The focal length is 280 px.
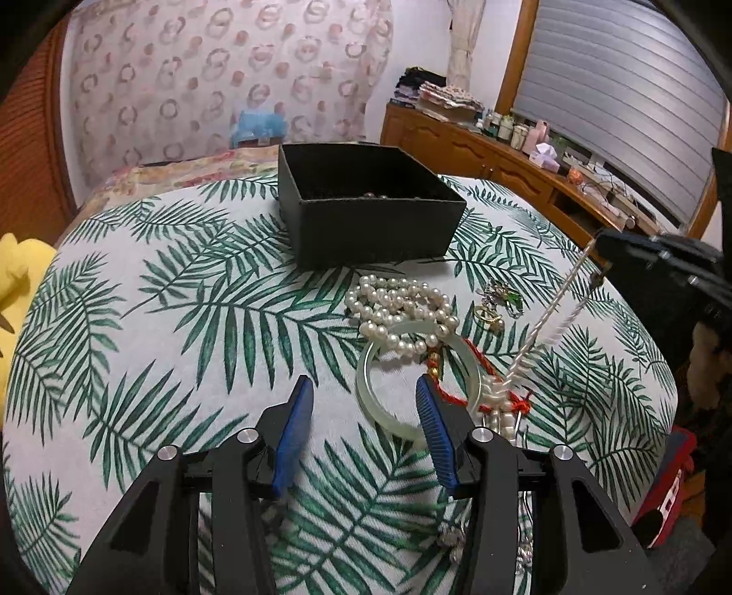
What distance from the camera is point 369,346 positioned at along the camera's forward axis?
0.151m

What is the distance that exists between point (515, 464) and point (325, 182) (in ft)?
0.919

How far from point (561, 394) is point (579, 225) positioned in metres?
1.156

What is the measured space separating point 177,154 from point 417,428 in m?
2.151

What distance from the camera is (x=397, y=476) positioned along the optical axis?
0.117m

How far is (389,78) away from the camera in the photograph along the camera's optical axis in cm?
162.1

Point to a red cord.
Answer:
[476, 353]

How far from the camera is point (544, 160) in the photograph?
39.67 inches

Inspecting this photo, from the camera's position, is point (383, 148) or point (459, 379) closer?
point (459, 379)

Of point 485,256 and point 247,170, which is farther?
point 247,170

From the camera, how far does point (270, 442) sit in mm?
78

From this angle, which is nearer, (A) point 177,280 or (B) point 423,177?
(A) point 177,280

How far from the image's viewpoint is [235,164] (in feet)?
3.287

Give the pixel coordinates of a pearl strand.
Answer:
(549,316)

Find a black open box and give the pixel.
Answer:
(366, 229)

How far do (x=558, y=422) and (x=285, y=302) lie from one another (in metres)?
0.200

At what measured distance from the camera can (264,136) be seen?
1.539 m

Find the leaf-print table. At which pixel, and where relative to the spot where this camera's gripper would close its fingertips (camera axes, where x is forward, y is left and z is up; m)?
(160, 297), offset (0.026, 0.141, 0.045)

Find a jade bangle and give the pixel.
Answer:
(366, 394)

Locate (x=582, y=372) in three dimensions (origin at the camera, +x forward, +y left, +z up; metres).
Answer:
(0.178, -0.179, -0.050)

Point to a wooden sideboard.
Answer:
(503,160)

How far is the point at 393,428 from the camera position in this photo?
0.131 meters

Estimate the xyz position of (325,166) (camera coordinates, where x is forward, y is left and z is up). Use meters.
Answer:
(0.253, 0.040, 0.145)
